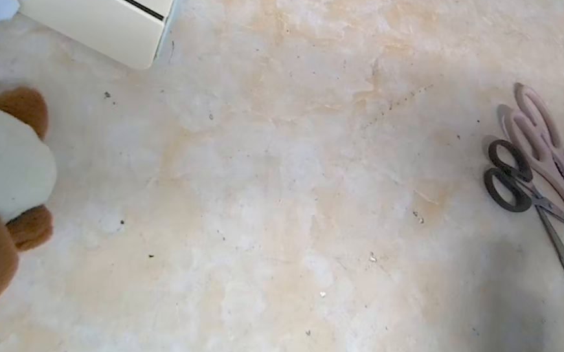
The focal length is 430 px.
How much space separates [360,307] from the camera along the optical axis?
11.23 inches

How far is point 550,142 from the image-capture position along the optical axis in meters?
0.41

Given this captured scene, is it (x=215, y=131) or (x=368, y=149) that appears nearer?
(x=215, y=131)

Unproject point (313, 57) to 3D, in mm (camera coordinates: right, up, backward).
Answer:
(24, 86, -325)

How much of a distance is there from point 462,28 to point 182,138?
0.998 feet

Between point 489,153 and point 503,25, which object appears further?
point 503,25

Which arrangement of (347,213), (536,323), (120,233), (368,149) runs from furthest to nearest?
(536,323) → (368,149) → (347,213) → (120,233)

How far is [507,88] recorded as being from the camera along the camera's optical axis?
419 mm

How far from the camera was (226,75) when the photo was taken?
290 millimetres

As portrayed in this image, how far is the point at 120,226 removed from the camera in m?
0.24

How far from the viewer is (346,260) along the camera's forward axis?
0.950 feet

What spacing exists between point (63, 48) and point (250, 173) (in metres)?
0.13

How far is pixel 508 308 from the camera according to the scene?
33.8cm

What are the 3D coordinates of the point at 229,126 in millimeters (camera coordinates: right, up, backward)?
(-34, 31, -281)

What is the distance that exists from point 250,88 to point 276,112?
2.3 centimetres

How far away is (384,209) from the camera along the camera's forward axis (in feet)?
1.03

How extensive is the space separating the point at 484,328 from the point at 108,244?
0.27m

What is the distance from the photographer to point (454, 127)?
370 millimetres

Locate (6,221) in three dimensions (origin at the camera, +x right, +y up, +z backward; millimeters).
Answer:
(-120, -18, -195)

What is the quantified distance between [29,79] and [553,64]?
0.50 metres

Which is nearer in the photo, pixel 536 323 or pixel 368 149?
pixel 368 149

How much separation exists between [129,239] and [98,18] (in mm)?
111

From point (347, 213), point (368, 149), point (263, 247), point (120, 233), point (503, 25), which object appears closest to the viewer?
point (120, 233)
